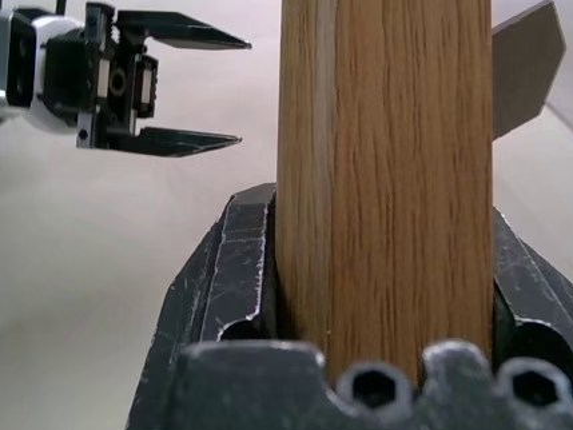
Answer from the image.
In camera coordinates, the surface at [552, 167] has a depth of 29 centimetres.
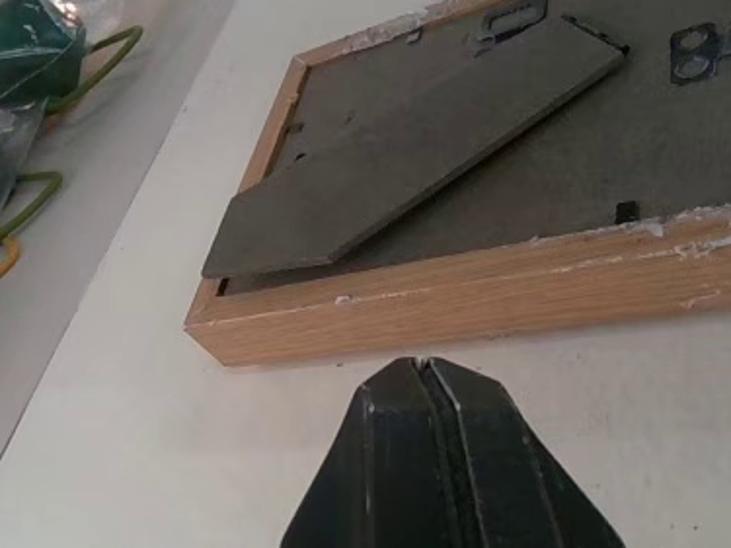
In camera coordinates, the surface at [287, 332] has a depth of 20 centimetres.
